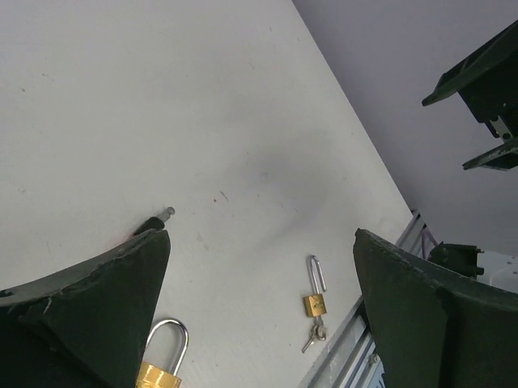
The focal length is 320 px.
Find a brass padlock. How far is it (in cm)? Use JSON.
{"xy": [313, 302], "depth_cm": 40.7}
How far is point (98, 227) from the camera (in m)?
0.281
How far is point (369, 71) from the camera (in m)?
0.743
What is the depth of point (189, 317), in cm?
30.5
